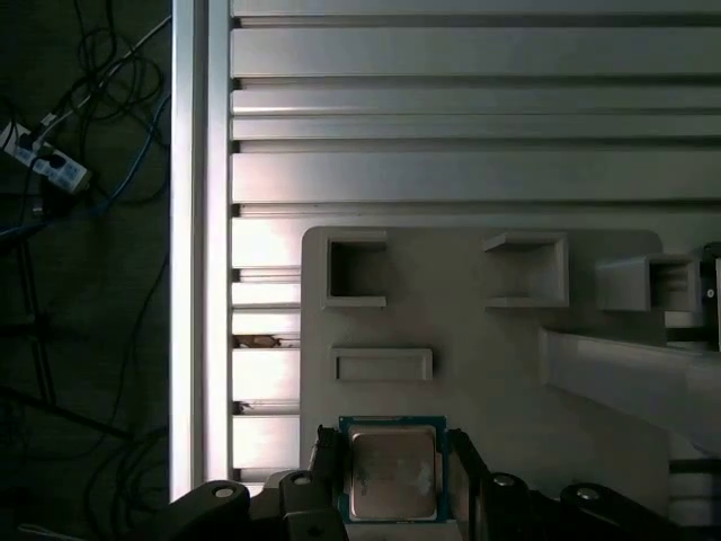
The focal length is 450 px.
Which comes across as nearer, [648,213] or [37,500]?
[648,213]

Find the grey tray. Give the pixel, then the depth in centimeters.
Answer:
(496, 373), 26.2 centimeters

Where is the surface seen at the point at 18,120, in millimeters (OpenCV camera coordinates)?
(-867, -397, 1116)

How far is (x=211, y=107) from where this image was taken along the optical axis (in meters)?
0.28

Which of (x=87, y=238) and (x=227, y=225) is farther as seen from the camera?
(x=87, y=238)

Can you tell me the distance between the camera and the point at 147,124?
44.33 inches

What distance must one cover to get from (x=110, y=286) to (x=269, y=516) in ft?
3.84

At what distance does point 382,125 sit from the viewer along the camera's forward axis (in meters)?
0.28

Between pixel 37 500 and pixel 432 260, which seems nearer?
pixel 432 260

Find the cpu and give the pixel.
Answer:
(393,484)

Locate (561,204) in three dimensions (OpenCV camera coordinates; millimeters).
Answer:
(125, -45, 275)

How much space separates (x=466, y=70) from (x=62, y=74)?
4.100ft

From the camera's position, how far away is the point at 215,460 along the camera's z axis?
0.27m

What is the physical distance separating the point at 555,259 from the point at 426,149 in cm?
10.4

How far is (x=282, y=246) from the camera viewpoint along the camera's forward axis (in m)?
0.27

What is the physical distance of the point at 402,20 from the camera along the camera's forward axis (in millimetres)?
280

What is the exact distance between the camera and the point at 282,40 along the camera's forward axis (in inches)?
10.95

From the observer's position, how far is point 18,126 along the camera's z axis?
3.605 ft

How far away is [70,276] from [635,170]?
4.026 feet
